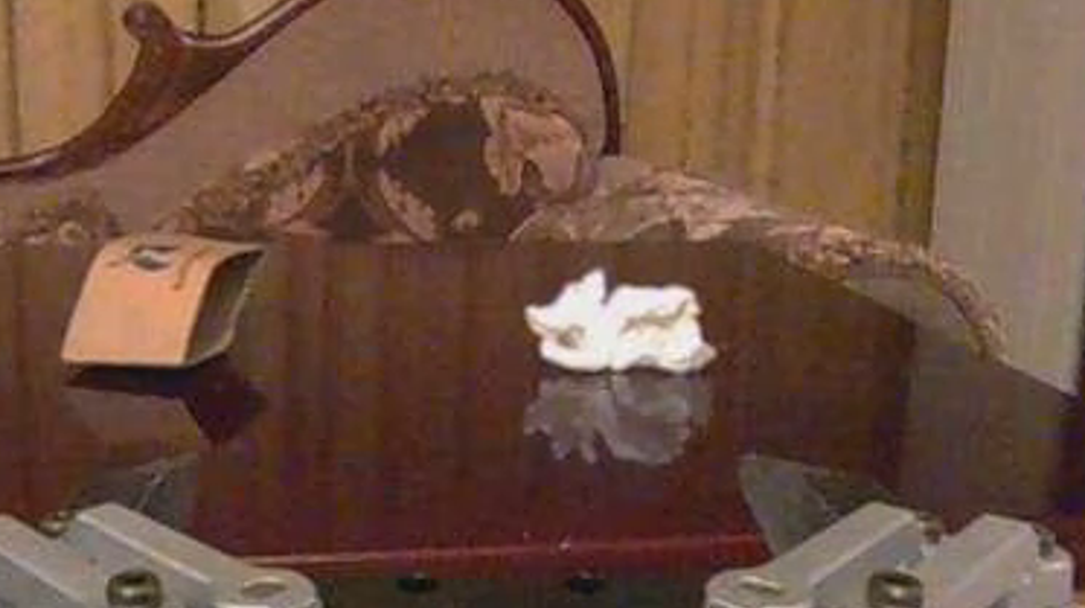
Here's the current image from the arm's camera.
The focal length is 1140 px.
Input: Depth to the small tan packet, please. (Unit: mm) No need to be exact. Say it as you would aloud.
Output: Five hundred one millimetres
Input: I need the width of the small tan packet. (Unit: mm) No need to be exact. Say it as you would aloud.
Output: Seventy-six millimetres
